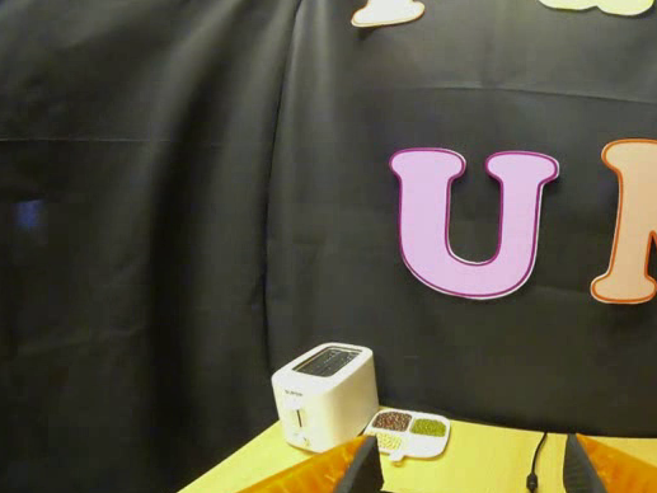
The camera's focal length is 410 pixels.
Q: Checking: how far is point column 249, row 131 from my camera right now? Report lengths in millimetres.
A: Roughly 886 millimetres.
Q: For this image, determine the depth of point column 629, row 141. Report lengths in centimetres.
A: Depth: 50.8 centimetres.
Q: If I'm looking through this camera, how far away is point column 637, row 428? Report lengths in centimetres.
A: Approximately 55.4 centimetres.
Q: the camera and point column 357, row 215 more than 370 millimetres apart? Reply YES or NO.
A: YES
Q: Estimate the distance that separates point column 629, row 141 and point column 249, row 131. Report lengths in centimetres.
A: About 77.0 centimetres, straight-line.
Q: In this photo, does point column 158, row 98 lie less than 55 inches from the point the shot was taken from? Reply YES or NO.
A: YES
